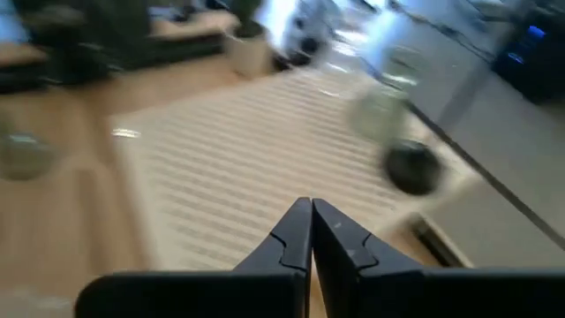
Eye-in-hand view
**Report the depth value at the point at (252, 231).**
23.7cm

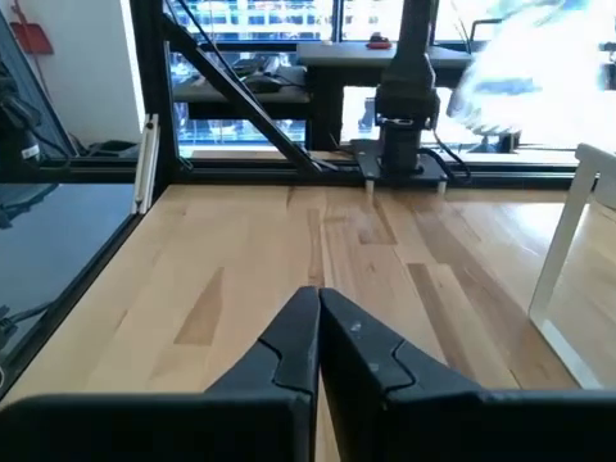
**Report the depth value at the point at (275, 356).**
6.8cm

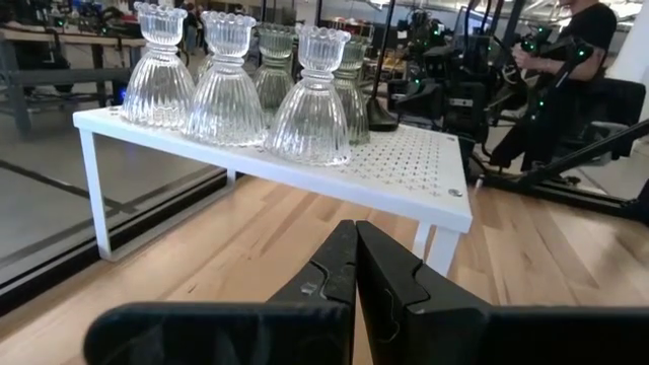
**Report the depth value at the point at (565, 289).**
39.4cm

